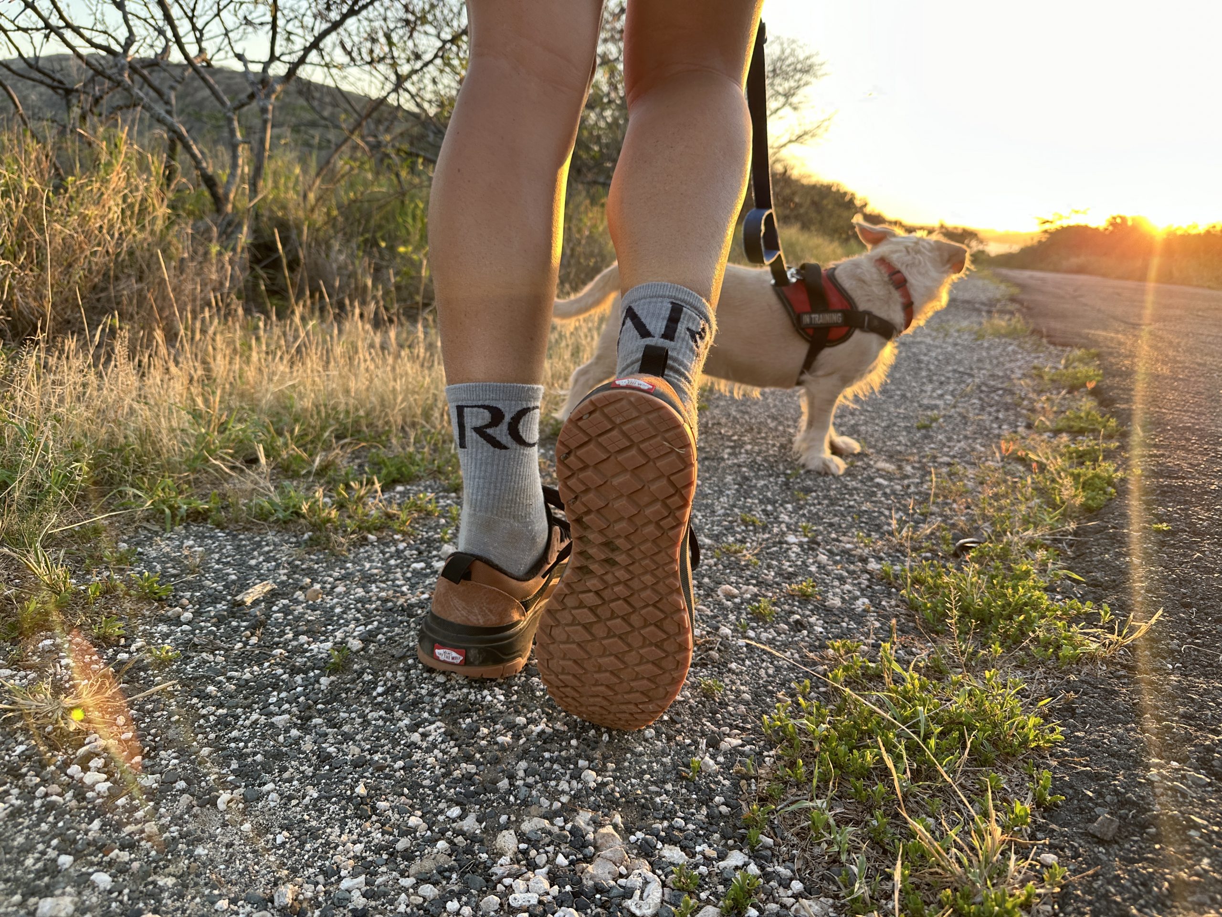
Operator: Okay, the black leash versus the gray crew sock near (500, 474): which one's closer to the camera?
Robot: the gray crew sock
Operator: Compute the real length of the hiking shoe near (623, 557). Roughly is fine.
Robot: 24 cm
Operator: Which one's further back, the red dog harness or the hiking shoe near (623, 557)?
Robot: the red dog harness
